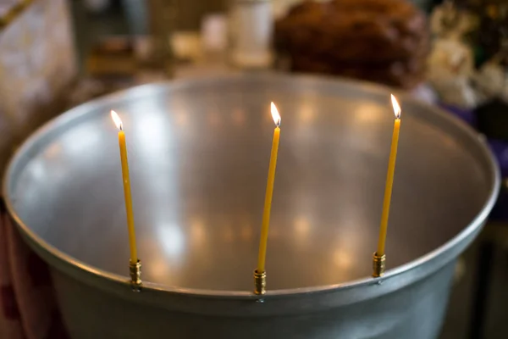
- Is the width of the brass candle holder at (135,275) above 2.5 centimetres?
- no
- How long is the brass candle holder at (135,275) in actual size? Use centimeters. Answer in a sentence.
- The true length of the brass candle holder at (135,275), not its pixel size, is 3.2 centimetres.
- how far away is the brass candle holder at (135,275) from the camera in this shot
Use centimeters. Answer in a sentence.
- By my estimate, the brass candle holder at (135,275) is 95.6 centimetres from the camera.
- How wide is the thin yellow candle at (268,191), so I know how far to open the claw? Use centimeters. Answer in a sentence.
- The width of the thin yellow candle at (268,191) is 0.5 centimetres.
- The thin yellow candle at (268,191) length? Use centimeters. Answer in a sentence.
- The span of the thin yellow candle at (268,191) along its longest direction is 17.2 centimetres.
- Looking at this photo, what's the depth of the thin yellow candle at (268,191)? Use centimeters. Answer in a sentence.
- The distance between the lens and the thin yellow candle at (268,191) is 93.3 centimetres.
